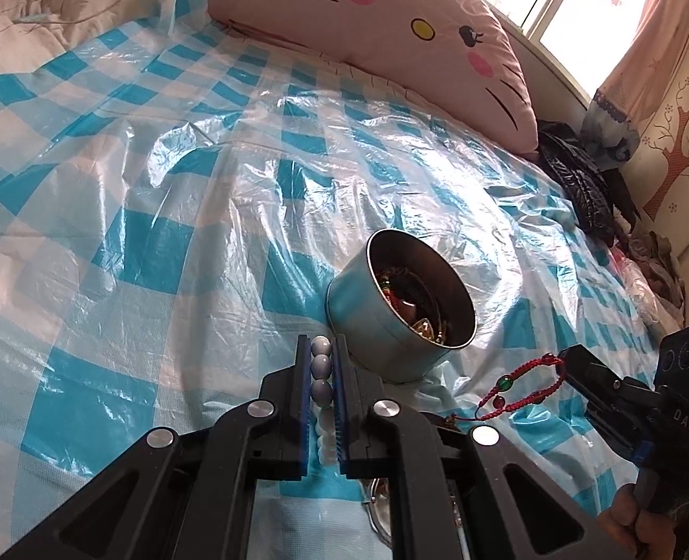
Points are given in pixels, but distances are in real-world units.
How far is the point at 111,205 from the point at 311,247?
0.146 meters

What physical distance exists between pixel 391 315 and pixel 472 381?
119 mm

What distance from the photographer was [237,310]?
172 mm

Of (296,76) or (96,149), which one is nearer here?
(96,149)

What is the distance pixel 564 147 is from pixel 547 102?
0.282 metres

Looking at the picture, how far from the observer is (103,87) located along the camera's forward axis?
0.739 feet

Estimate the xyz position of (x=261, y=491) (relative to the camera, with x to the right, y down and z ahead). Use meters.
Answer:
(-0.030, 0.084, 0.105)

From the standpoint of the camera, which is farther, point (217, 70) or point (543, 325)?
point (217, 70)

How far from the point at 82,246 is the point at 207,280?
7.9 centimetres

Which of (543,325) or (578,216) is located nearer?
(543,325)

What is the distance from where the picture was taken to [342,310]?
0.658 ft

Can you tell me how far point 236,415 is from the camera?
0.074m

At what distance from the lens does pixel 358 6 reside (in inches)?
23.01

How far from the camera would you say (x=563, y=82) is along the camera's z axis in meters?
0.943

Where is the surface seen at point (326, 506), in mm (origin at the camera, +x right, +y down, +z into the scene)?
(-5, 97, 114)

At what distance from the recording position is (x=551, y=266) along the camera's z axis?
452 millimetres

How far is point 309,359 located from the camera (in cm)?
10.6
